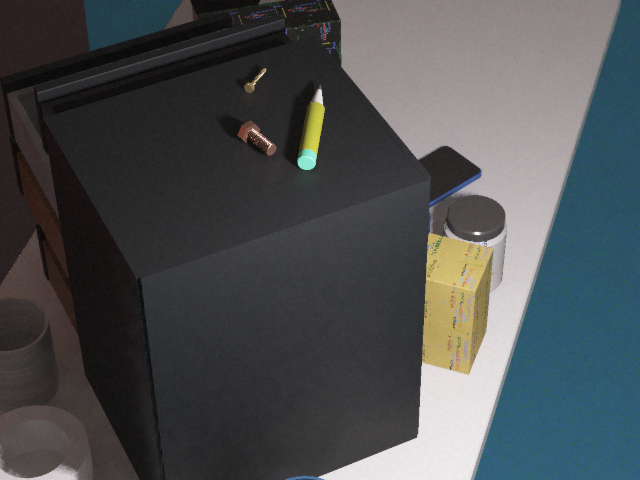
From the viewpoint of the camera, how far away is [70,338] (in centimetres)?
183.2

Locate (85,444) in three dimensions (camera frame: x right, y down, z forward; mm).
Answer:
(-238, 208, 1660)

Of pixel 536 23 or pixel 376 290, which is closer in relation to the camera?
pixel 376 290

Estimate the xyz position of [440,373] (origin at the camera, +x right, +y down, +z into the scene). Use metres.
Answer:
(0.132, 0.146, 1.789)

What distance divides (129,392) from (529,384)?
1319 mm

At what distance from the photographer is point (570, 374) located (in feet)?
9.17

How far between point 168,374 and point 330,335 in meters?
0.17

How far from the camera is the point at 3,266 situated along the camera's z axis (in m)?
2.54

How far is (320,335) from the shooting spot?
154.2cm

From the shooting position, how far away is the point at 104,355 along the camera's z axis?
1.64 metres

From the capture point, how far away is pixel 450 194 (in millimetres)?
1995

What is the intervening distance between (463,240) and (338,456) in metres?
0.30

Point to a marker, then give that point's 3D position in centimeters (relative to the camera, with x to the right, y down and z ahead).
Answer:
[311,132], at (-0.8, -9.8, 149.5)

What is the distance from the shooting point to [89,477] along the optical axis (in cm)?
167.2

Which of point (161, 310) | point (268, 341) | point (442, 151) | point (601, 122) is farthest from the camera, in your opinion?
point (601, 122)

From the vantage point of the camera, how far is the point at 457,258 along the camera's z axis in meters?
1.73

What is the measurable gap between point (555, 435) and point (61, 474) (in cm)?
125.1

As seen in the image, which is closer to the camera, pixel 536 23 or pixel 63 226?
pixel 63 226
